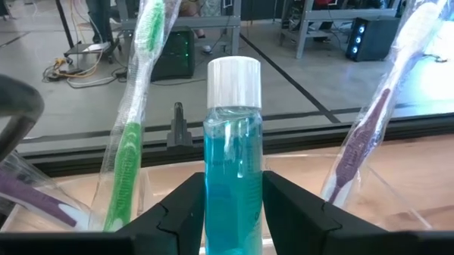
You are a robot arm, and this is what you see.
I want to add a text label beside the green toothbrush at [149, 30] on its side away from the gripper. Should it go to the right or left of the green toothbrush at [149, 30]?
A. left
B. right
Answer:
A
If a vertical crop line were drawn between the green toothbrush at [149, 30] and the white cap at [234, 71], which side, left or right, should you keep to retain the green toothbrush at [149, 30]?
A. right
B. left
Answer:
B
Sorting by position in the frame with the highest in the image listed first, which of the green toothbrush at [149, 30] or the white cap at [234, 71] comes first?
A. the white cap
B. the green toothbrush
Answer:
B
